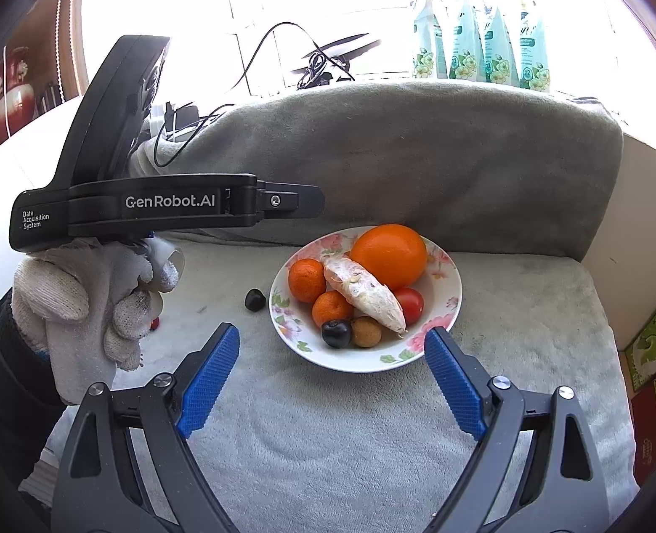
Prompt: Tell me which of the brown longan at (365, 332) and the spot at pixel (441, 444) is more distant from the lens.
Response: The brown longan at (365, 332) is the more distant one.

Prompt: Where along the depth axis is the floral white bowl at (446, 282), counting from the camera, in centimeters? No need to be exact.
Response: I'd say 22 centimeters.

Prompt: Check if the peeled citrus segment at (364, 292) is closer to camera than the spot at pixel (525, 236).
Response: yes

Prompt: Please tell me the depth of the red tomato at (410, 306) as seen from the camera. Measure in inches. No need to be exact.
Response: The camera is 8 inches from the red tomato at (410, 306).

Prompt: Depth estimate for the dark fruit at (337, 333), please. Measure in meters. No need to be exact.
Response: Maybe 0.19 meters.

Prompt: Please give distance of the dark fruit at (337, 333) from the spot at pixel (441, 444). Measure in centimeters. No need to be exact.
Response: Straight line: 12 centimeters.

